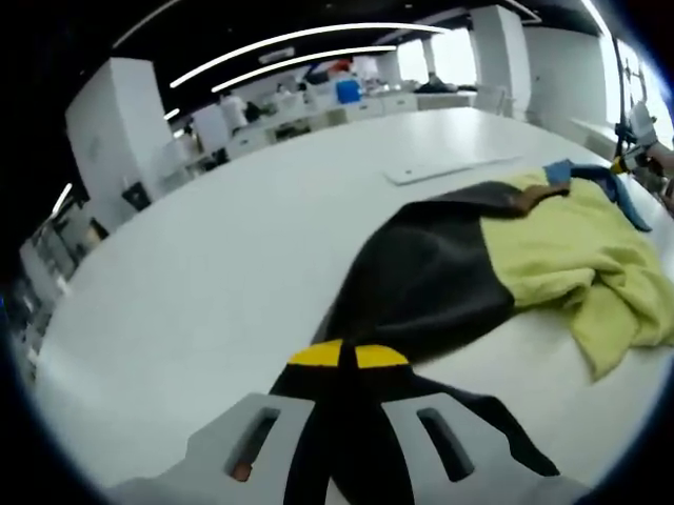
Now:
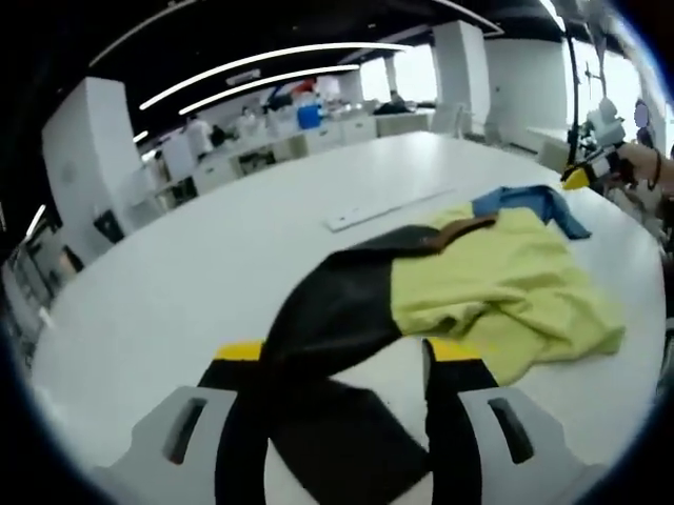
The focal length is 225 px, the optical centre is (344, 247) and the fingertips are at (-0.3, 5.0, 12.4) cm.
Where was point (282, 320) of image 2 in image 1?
[355, 279]
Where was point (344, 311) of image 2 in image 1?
[446, 270]
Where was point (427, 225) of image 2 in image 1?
[510, 184]
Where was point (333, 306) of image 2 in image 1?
[428, 264]
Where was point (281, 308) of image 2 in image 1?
[352, 266]
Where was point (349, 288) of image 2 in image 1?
[441, 245]
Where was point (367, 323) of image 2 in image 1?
[478, 288]
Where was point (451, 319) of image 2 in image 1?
[578, 286]
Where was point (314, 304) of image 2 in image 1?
[400, 261]
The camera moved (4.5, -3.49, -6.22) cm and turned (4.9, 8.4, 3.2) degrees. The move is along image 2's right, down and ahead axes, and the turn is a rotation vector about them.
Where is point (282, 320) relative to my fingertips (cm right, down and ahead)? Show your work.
In image 1: (355, 279)
Lens distortion: too large to triangulate
Estimated depth ≈ 20.0 cm
Right of the camera ≈ -5.9 cm
Down from the camera ≈ 7.0 cm
Offset = (right, down, depth) - fingertips = (-5.9, 7.0, 20.0) - (-0.3, 5.0, 12.4) = (-5.6, 2.0, 7.6) cm
Is that point where the fingertips would close? no
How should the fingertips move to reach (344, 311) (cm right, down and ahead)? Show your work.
In image 1: (446, 270)
Lens distortion: small
With the camera's turn undone = (446, 270) rotated by (-4.9, -8.4, -3.2) degrees = (411, 283)
Disparity in x = 411 - 344 = 67 px
Pixels from centre = 411 - 344 = 67 px
Depth = (focal length × move right - pixels from centre × move ahead) / disparity = (225 × 4.5 - 67 × (-6.22)) / 67 = (1012.5 - (-416.74)) / 67 = 1429.24 / 67 = 21.3 cm
Right of the camera ≈ 0.0 cm
Down from the camera ≈ 6.3 cm
Offset = (right, down, depth) - fingertips = (0.0, 6.3, 21.3) - (-0.3, 5.0, 12.4) = (0.3, 1.3, 8.9) cm
Is that point where the fingertips would close? no
